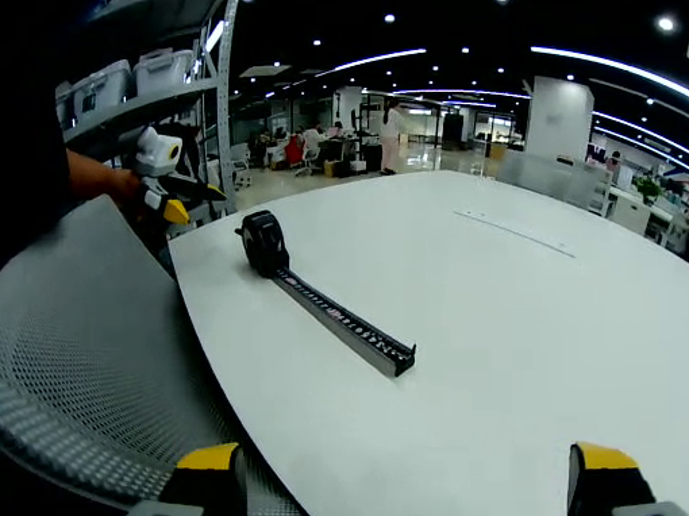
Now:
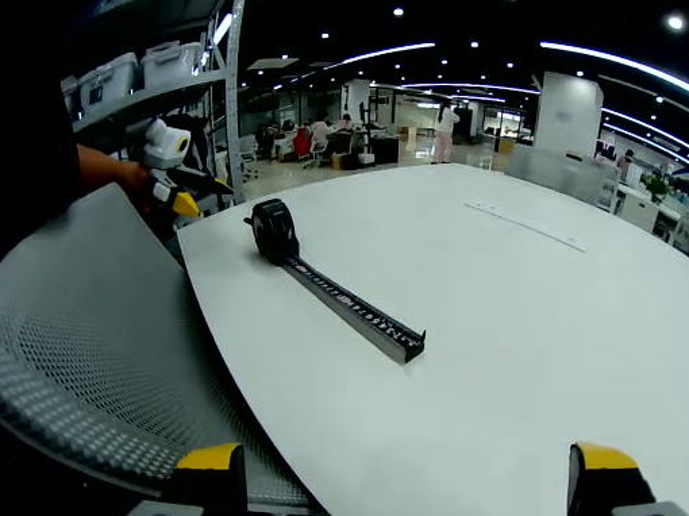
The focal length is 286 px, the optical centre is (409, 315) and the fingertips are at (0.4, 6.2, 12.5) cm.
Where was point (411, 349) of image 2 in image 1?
[401, 363]
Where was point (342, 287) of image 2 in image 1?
[331, 299]
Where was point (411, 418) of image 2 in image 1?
[402, 431]
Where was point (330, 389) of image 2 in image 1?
[320, 404]
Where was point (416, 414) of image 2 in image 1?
[407, 427]
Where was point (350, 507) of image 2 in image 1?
[342, 515]
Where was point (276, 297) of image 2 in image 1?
[266, 310]
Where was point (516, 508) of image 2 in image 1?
out of view
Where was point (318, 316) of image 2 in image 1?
[307, 330]
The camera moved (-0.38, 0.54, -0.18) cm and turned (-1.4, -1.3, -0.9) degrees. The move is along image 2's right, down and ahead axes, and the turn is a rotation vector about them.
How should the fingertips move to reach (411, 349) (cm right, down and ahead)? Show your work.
In image 1: (401, 363)
Lens distortion: small
Without the rotation = (401, 363) rotated by (1.4, 1.3, 0.9) degrees = (407, 356)
Disparity in y = 356 - 349 = 7 px, too small to triangulate
Estimated depth: about 24.8 cm
Right of the camera = (x - centre x) * depth / focal length = (411 - 409) * 24.8 / 286 = 0.2 cm
Down from the camera = (y - centre y) * depth / focal length = (349 - 315) * 24.8 / 286 = 2.9 cm
Offset = (right, down, depth) - fingertips = (0.2, 2.9, 24.8) - (0.4, 6.2, 12.5) = (-0.2, -3.3, 12.3) cm
Between the fingers? no
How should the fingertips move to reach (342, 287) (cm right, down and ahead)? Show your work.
In image 1: (331, 299)
Lens distortion: small
Without the rotation = (331, 299) rotated by (1.4, 1.3, 0.9) degrees = (338, 291)
Disparity in x = 338 - 342 = -4 px, too small to triangulate
Estimated depth: about 32.0 cm
Right of the camera = (x - centre x) * depth / focal length = (342 - 409) * 32.0 / 286 = -7.5 cm
Down from the camera = (y - centre y) * depth / focal length = (287 - 315) * 32.0 / 286 = -3.1 cm
Offset = (right, down, depth) - fingertips = (-7.5, -3.1, 32.0) - (0.4, 6.2, 12.5) = (-7.9, -9.3, 19.5) cm
Between the fingers? no
